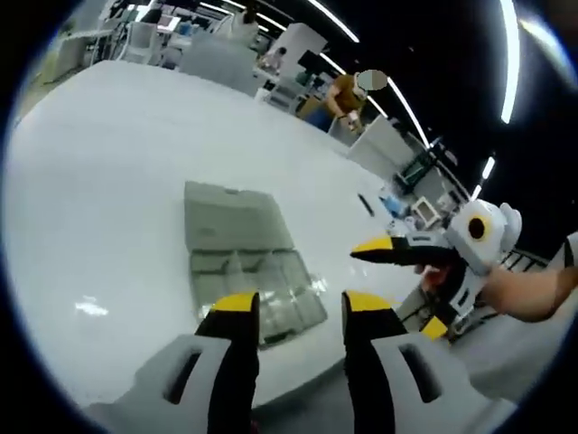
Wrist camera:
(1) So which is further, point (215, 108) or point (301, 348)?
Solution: Point (215, 108).
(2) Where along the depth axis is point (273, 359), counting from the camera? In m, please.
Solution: 0.191m.
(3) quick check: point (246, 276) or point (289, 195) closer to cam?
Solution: Point (246, 276).
